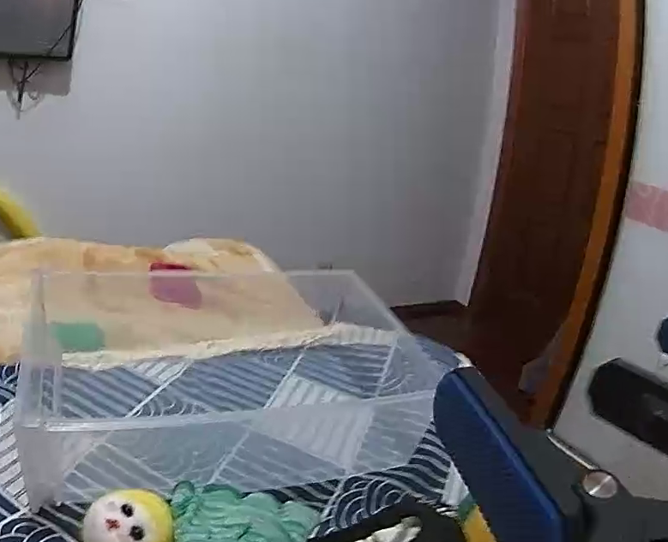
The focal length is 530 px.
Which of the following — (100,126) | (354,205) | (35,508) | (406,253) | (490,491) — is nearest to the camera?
(490,491)

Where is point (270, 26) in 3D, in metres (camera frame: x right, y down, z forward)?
(-0.192, -0.830, 1.655)

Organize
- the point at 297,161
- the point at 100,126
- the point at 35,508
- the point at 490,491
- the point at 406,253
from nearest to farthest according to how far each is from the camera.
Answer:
1. the point at 490,491
2. the point at 35,508
3. the point at 100,126
4. the point at 297,161
5. the point at 406,253

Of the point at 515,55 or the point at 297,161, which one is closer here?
the point at 297,161

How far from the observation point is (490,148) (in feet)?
7.893

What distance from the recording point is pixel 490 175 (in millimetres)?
2428

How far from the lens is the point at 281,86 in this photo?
1.758 meters

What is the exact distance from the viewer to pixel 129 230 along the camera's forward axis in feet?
5.349

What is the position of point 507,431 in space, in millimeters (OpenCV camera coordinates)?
(34, 30, 94)

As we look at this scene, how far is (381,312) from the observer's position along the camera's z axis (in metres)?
0.400

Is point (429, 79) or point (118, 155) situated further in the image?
point (429, 79)

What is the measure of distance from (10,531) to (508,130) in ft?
8.084

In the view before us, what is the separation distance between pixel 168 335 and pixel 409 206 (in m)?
1.963

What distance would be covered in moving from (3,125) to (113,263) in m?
0.859

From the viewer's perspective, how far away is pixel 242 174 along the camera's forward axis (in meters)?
1.789

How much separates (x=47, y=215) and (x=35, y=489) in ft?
4.774

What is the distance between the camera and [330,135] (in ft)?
6.353

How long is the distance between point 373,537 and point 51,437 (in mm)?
163

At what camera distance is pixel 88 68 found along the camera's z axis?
1.377 meters

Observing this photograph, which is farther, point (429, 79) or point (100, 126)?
point (429, 79)

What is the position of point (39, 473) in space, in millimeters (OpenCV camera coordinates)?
(-148, 112, 231)

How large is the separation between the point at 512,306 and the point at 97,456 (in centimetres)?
231.3

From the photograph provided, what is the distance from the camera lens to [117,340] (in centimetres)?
38.2
